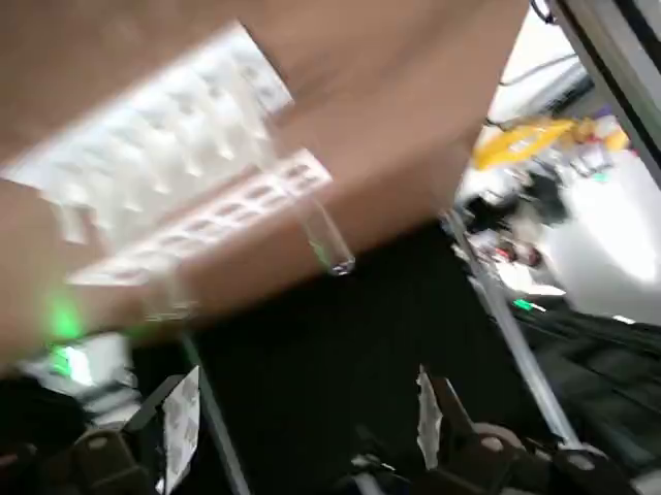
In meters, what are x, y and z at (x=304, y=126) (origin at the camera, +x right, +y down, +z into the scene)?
(-0.031, -0.140, 0.442)

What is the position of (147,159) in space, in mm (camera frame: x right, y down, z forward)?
(-159, -81, 343)

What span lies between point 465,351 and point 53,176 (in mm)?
1370

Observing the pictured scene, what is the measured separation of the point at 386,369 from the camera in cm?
147.4

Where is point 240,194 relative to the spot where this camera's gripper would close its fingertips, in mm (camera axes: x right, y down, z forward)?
(-61, -95, 144)

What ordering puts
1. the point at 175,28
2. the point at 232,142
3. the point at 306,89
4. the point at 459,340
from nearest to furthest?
the point at 175,28 → the point at 232,142 → the point at 306,89 → the point at 459,340

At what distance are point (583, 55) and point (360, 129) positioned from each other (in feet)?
0.871

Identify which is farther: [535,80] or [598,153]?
[598,153]

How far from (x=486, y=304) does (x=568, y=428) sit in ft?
1.558

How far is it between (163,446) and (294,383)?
1.480 metres

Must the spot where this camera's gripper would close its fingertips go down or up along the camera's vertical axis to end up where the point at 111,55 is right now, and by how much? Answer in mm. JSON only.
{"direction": "up", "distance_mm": 176}

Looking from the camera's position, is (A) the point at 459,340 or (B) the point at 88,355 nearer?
(B) the point at 88,355

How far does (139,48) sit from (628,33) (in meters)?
0.324

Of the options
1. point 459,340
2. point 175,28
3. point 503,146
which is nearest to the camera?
point 175,28

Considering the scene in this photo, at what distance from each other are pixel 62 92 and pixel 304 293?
134.5cm

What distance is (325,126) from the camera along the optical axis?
1.521 ft

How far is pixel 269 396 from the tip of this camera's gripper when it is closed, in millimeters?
1487

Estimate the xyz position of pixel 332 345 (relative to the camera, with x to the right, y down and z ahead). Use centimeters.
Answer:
(-0.1, 35.4, 152.6)

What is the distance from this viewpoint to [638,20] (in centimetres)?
26.5

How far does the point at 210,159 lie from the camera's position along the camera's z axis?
1.093 ft

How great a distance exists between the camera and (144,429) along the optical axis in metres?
0.107

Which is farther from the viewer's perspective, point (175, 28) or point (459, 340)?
point (459, 340)

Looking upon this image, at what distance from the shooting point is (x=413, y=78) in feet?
1.463

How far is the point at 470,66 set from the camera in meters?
0.474

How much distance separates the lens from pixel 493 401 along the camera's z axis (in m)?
1.381

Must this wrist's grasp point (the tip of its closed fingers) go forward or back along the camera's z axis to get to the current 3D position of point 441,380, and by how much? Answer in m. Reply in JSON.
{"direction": "back", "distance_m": 0.022}

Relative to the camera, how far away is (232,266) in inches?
35.87
